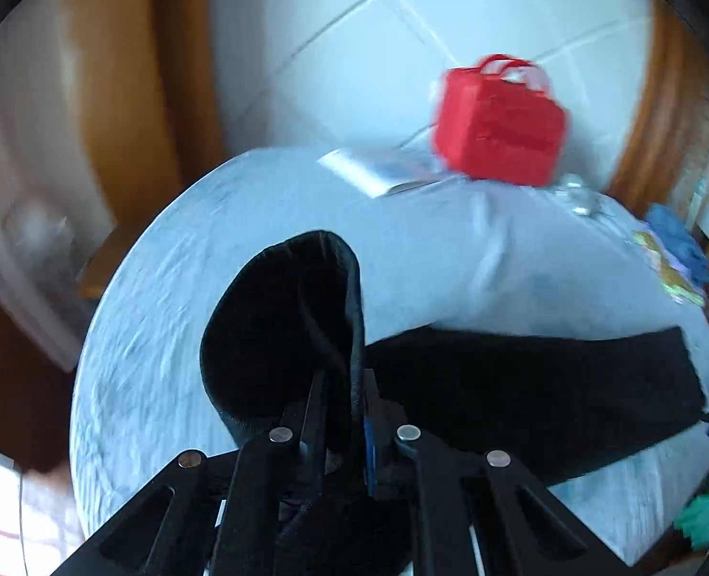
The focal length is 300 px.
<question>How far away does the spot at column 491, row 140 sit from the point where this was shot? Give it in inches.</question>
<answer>19.8 inches</answer>
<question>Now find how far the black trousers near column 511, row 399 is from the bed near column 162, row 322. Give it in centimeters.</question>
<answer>38.5 centimeters</answer>
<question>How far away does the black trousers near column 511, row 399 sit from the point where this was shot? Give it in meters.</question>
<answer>0.228 meters</answer>
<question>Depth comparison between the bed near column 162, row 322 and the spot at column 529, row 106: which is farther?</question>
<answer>the spot at column 529, row 106</answer>
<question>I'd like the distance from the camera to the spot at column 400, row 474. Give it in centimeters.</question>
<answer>6.5 centimeters</answer>
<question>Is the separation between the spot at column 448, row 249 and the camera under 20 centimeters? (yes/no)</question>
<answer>no</answer>
